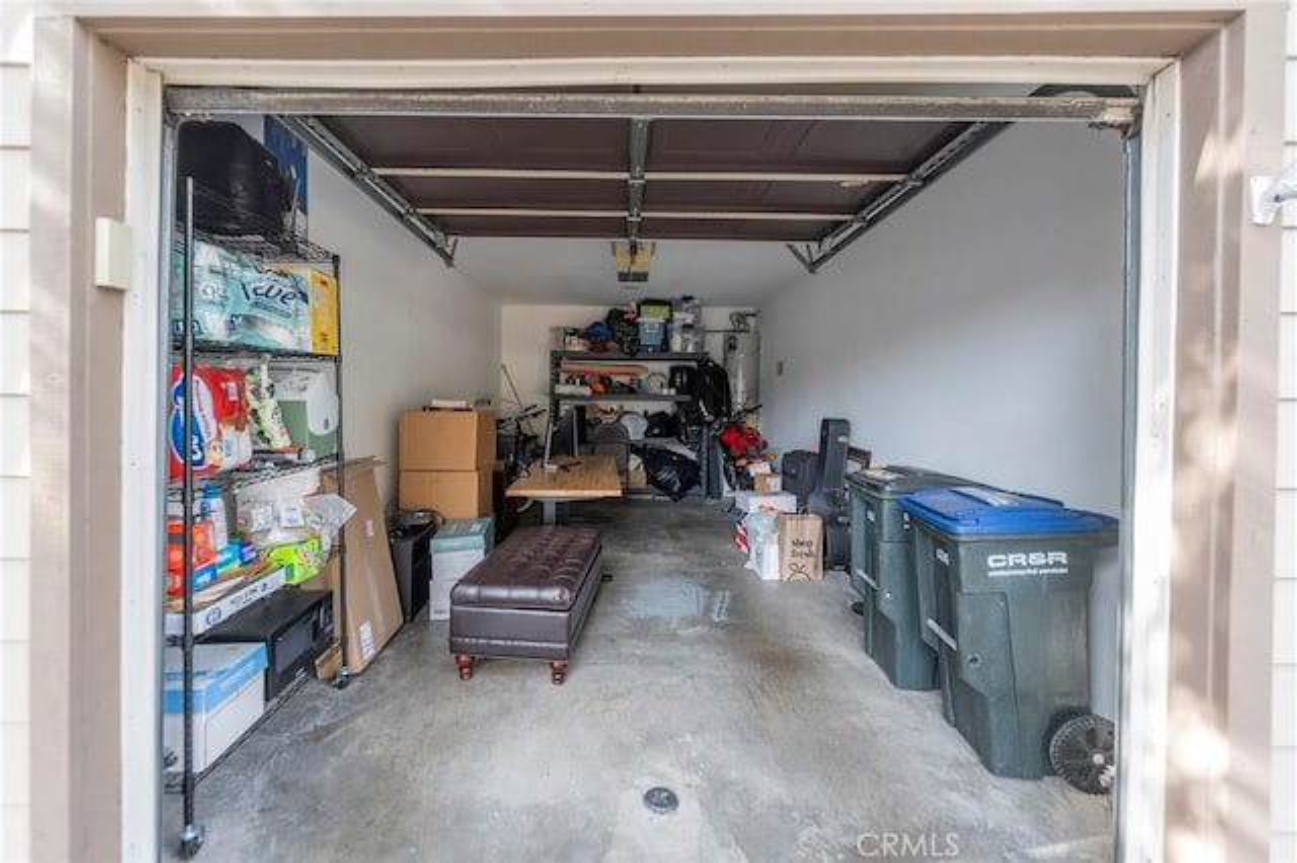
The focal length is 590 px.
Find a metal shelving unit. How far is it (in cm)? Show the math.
Position in the image: (244, 477)
Edges: (195, 853), (250, 221)
Size in the image = sqrt((250 - 195)^2 + (853 - 221)^2) = 634 px
Physical size ≈ 184.3 cm
Depth = focal length * physical size / size in the image = 590 * 184.3 / 634 = 171.5 cm
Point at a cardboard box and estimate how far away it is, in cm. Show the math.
Position in the image: (363, 570)
Edges: (357, 458), (367, 665)
Size in the image = sqrt((367 - 357)^2 + (665 - 458)^2) = 207 px
Physical size ≈ 79.6 cm
Depth = focal length * physical size / size in the image = 590 * 79.6 / 207 = 226.9 cm
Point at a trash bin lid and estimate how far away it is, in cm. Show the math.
Position in the image: (998, 513)
Edges: (900, 503), (1115, 523)
Size in the image = sqrt((1115 - 900)^2 + (523 - 503)^2) = 216 px
Physical size ≈ 60.9 cm
Depth = focal length * physical size / size in the image = 590 * 60.9 / 216 = 166.3 cm
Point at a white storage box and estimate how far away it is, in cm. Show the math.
Position in the image: (213, 697)
Edges: (173, 768), (246, 645)
Size in the image = sqrt((246 - 173)^2 + (768 - 645)^2) = 143 px
Physical size ≈ 37.0 cm
Depth = focal length * physical size / size in the image = 590 * 37.0 / 143 = 152.7 cm
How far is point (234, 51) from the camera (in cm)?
103.9
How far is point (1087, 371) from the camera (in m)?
1.741
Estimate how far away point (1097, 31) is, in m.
0.985
